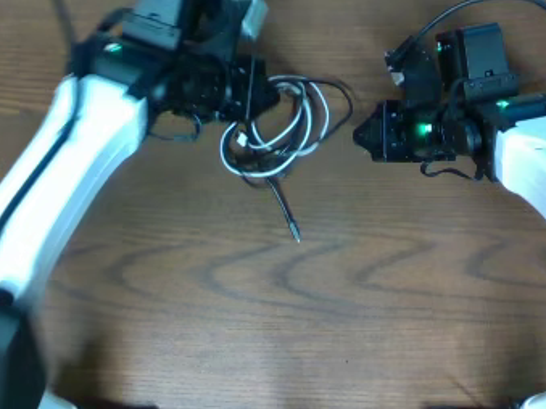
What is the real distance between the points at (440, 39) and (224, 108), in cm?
22.2
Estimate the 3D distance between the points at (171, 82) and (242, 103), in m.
0.129
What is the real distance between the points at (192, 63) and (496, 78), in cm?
28.4
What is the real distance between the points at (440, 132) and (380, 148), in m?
0.063
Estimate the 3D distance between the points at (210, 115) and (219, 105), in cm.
2.1
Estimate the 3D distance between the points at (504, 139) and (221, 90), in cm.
25.6
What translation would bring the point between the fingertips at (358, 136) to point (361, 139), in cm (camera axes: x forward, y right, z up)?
-1.7, 0.1, -0.4
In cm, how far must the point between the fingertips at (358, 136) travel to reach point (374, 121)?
4.7
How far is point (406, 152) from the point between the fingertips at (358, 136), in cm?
10.3
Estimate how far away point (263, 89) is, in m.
0.779
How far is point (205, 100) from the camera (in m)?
0.691
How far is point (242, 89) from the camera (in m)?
0.703
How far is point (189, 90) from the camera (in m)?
0.670
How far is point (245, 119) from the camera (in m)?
0.698
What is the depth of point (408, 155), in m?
0.792
